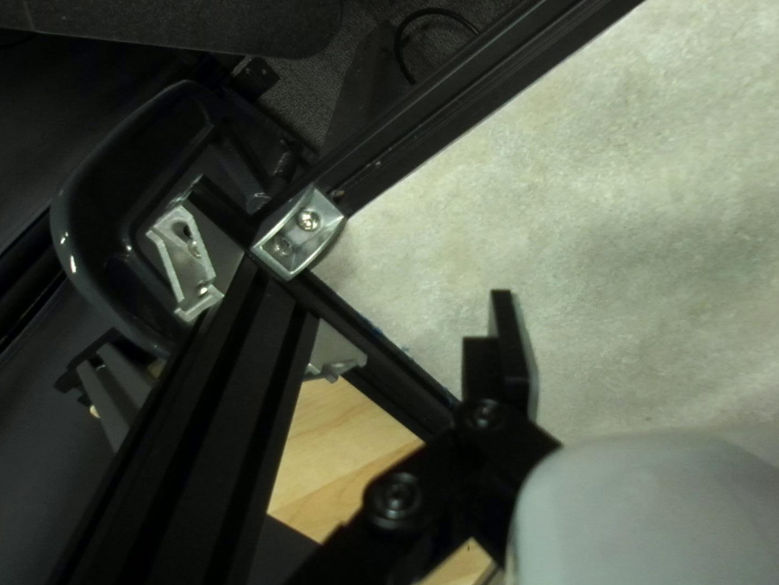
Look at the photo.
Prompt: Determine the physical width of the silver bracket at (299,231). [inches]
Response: ~0.9 inches

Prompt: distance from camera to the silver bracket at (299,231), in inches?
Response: ~8.9 inches

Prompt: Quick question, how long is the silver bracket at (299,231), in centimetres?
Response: ~3.4 centimetres

